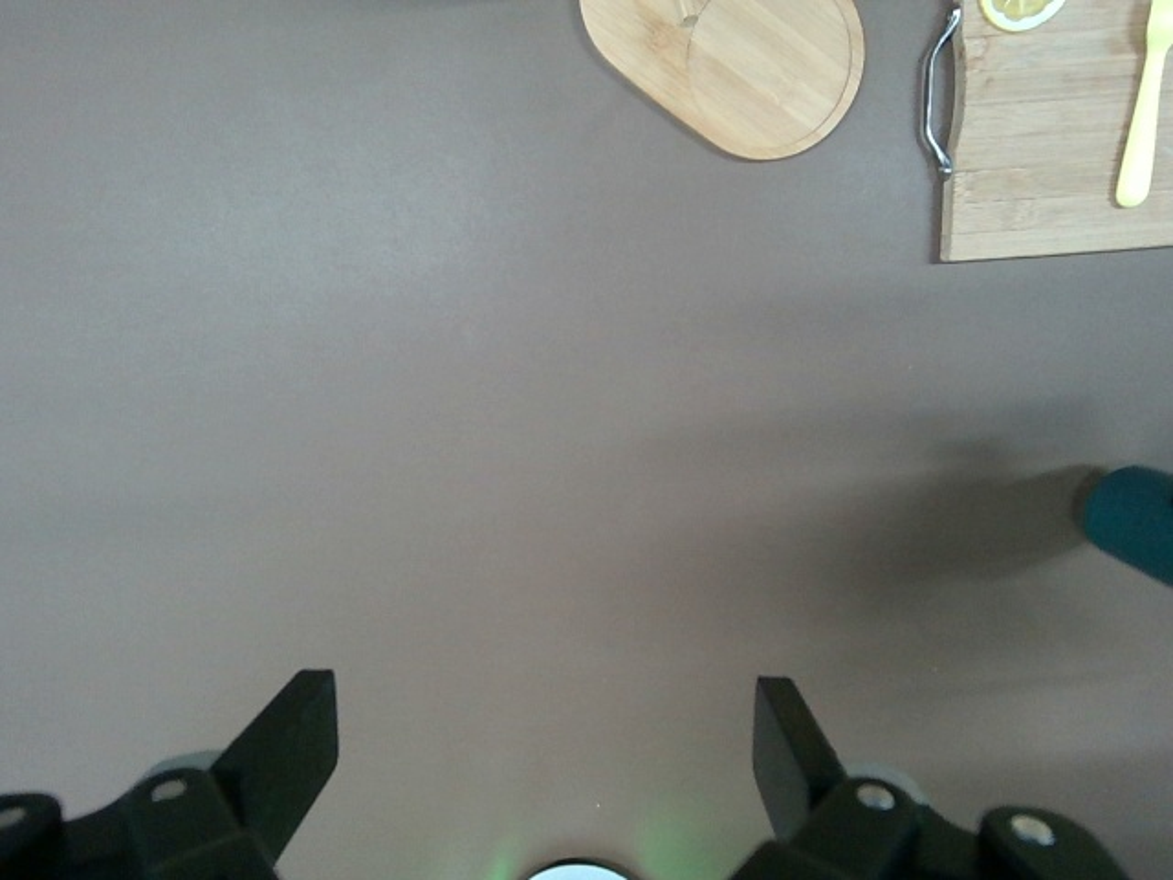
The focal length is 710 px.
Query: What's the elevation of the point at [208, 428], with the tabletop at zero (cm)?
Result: Approximately 0.0 cm.
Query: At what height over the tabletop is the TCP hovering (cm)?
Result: Approximately 43.0 cm.
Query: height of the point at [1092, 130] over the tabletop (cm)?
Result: Approximately 1.6 cm.
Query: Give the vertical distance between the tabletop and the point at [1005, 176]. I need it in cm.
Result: Approximately 1.6 cm.
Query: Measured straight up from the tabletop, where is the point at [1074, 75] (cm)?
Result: Approximately 1.7 cm.
